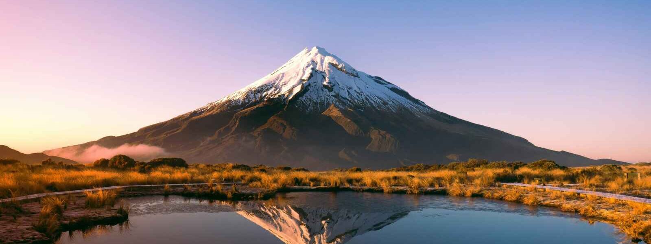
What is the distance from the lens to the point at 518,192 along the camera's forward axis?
1830 cm

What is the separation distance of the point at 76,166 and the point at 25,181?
55.4ft

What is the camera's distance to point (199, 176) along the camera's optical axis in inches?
1045

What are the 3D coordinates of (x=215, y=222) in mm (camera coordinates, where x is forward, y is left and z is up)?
(12328, 3447, -3153)

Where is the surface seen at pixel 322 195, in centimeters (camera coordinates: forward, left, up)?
(2000, 18, -375)

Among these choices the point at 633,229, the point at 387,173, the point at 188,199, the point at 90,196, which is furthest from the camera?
the point at 387,173

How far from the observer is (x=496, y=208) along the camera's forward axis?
15484 millimetres

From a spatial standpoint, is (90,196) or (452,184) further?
(452,184)

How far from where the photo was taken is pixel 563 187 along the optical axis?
762 inches

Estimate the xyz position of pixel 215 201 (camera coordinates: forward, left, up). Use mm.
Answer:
(17250, 4860, -3517)

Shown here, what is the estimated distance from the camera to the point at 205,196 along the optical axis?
61.0ft

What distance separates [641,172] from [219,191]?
32240 mm

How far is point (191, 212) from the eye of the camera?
14.2 m

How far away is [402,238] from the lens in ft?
33.2

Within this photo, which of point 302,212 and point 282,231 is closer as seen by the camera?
point 282,231

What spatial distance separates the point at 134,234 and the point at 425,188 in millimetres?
15136

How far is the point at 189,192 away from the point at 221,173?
36.1 ft

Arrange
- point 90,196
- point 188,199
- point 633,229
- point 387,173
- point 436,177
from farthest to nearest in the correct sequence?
point 387,173, point 436,177, point 188,199, point 90,196, point 633,229

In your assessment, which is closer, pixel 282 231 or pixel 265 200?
pixel 282 231

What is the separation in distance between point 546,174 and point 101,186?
1073 inches

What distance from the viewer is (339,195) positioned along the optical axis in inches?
788

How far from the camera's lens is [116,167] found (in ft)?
111

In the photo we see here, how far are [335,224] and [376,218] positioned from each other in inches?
63.5
